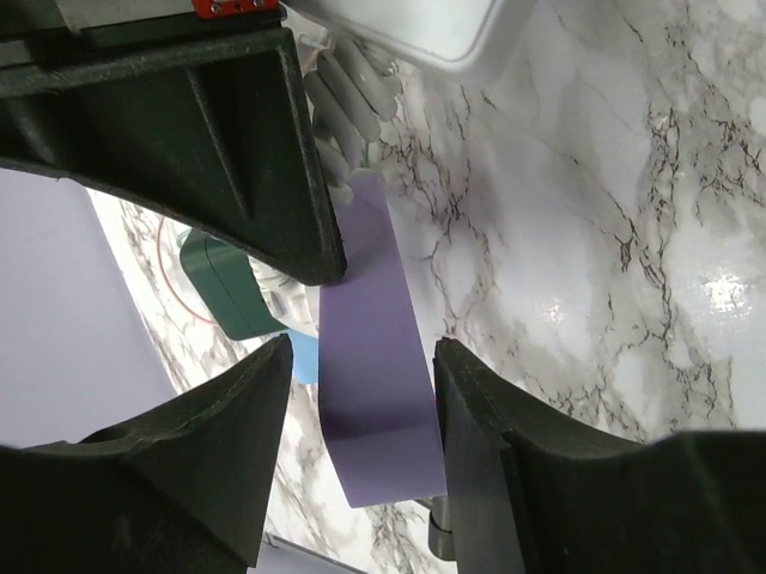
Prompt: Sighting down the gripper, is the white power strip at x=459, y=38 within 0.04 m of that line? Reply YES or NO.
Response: NO

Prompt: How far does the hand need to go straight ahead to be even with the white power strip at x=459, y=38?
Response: Around 51 mm to go.

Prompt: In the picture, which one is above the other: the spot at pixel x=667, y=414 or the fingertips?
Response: The fingertips appear above the spot at pixel x=667, y=414 in the picture.

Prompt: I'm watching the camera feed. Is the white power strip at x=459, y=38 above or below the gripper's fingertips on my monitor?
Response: The white power strip at x=459, y=38 appears above the gripper's fingertips in the frame.

